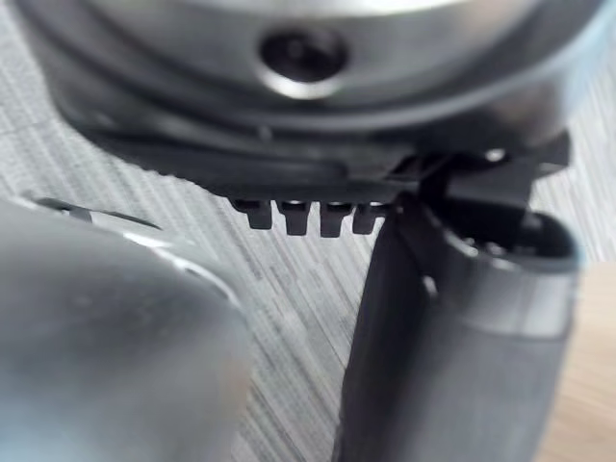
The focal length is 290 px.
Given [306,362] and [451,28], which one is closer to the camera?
[451,28]

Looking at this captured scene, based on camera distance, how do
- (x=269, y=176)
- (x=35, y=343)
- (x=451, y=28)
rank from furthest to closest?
(x=35, y=343) → (x=269, y=176) → (x=451, y=28)

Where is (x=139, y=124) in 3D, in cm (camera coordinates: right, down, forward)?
(-3.2, -2.2, 5.1)

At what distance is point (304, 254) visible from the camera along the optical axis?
0.69 metres

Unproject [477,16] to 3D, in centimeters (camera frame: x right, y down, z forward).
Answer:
(2.1, -3.0, 3.8)

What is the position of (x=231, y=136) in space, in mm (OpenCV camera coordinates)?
(-16, -20, 53)

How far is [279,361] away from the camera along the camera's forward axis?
2.184 ft

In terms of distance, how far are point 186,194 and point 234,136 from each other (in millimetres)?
566

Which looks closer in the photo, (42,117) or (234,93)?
(234,93)

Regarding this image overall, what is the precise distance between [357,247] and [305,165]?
0.71 meters

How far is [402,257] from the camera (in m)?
0.05

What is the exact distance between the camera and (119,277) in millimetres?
146

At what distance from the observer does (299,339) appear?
2.260 ft

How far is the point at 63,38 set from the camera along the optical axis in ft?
0.13

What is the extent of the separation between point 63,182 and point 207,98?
589mm

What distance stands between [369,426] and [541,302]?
0.123ft

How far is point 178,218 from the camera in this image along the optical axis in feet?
1.81

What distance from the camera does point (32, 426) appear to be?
10.9cm

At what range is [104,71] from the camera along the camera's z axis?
44 mm

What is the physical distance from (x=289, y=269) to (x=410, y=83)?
2.085 ft

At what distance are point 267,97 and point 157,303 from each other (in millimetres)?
156

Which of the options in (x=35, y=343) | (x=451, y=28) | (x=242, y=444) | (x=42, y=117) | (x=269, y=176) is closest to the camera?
(x=451, y=28)

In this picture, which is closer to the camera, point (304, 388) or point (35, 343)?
point (35, 343)
